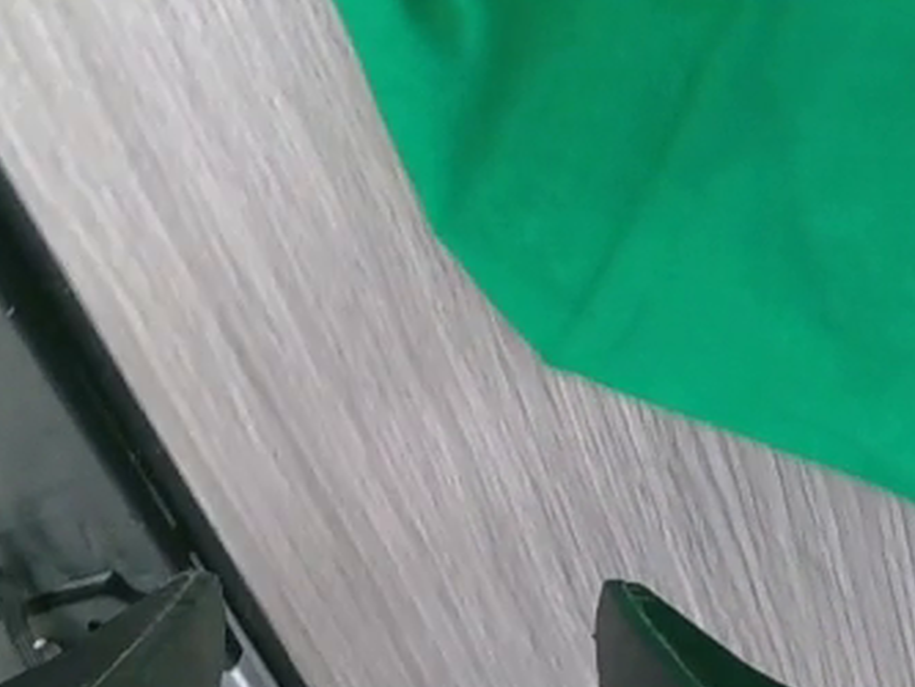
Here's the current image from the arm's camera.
**How far apart sideways are the gripper tips and the green t-shirt at [855, 133], and in what direction?**
right 8.8 centimetres

**would 4.4 centimetres of forward travel leave the gripper short of the green t-shirt at [855, 133]**
yes

